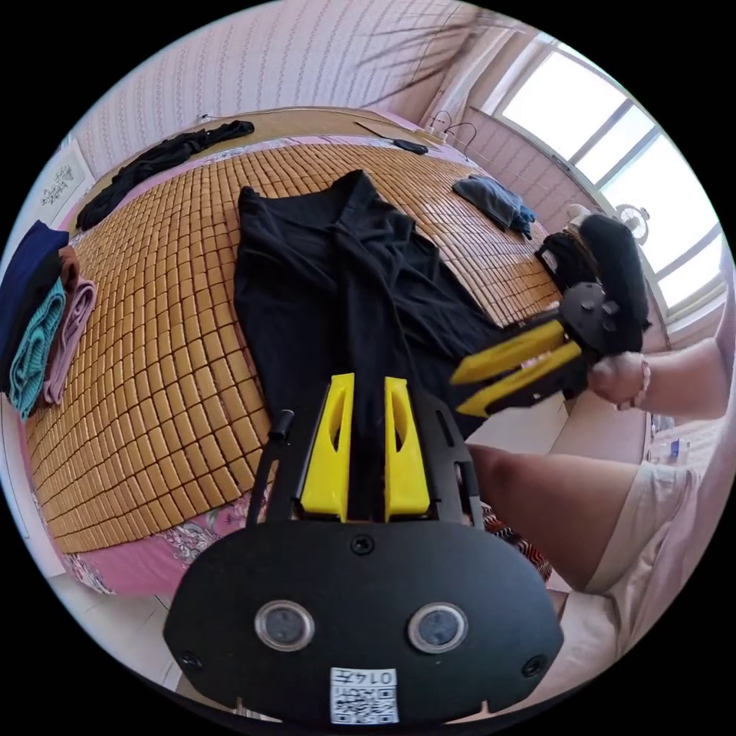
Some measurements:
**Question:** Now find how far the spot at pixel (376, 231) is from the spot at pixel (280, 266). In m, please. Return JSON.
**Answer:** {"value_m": 0.211}

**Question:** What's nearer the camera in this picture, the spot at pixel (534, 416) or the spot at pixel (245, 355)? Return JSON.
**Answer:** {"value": "spot at pixel (245, 355)"}

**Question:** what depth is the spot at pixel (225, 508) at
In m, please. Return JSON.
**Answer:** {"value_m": 0.241}

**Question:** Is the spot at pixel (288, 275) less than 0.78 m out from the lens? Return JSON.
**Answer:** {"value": true}

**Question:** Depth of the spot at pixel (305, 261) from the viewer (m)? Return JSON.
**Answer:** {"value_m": 0.334}

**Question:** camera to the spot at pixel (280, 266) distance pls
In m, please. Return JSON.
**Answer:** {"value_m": 0.328}

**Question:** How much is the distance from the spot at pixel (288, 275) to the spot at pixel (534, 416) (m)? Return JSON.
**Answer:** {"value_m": 1.814}

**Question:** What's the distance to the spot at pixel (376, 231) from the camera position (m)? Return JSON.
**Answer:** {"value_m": 0.395}

